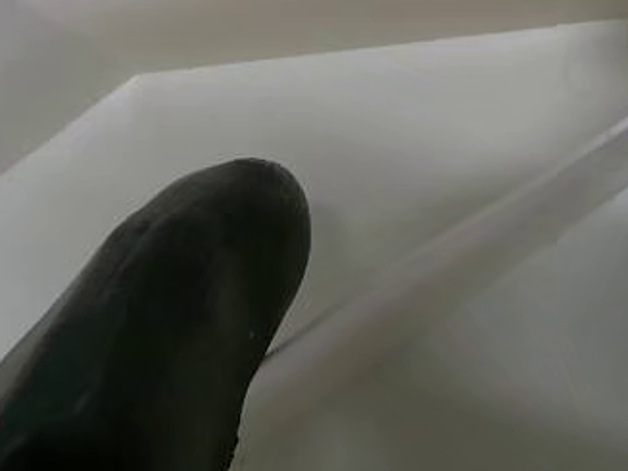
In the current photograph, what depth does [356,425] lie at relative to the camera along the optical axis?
4.28 inches

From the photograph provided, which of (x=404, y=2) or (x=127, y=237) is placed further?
(x=404, y=2)

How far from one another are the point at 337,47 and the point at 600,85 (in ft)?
0.141

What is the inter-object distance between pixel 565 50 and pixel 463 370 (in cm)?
5.0

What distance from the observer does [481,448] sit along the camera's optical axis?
0.350ft

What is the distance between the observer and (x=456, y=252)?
0.109 meters

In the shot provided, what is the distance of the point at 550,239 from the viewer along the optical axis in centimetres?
10.9

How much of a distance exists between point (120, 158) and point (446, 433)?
6.9 cm

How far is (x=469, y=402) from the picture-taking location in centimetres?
10.7

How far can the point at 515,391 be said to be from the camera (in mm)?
107

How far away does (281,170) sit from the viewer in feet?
0.336

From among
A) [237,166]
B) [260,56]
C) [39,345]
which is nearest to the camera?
[39,345]

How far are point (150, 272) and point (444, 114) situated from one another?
61 mm

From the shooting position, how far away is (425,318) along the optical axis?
0.110 m

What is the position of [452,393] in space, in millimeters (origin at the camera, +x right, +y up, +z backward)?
(19, -21, -108)

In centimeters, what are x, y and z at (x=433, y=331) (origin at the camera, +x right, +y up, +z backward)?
(1.7, -1.3, -11.0)

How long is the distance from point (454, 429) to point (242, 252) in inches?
1.67

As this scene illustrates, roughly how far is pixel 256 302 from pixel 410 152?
4.1 centimetres

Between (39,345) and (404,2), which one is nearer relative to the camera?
(39,345)

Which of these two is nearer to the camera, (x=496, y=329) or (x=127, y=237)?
(x=127, y=237)

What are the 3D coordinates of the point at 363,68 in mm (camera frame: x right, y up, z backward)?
(8, 27, -126)

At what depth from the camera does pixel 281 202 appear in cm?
9.6

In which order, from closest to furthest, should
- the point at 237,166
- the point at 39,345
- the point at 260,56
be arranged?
the point at 39,345 < the point at 237,166 < the point at 260,56
